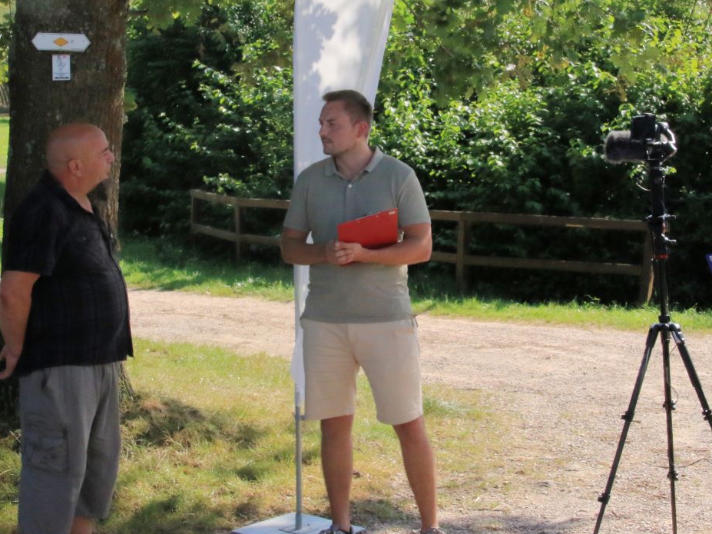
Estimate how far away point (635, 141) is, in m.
4.53
